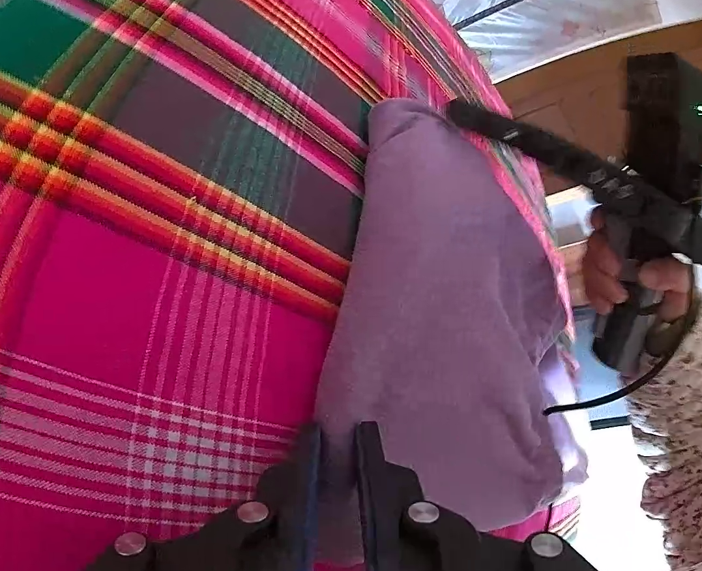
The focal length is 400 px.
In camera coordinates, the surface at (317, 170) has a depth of 16.7 cm.
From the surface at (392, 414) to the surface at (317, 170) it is 10.5 cm.
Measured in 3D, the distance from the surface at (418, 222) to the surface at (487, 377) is 8.2 cm.
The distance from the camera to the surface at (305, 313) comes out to 14.0 cm.
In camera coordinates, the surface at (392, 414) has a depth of 14.5 cm.
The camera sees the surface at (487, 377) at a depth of 18.5 cm.
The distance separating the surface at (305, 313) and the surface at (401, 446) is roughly 6.3 cm.
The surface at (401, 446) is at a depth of 14.5 cm.
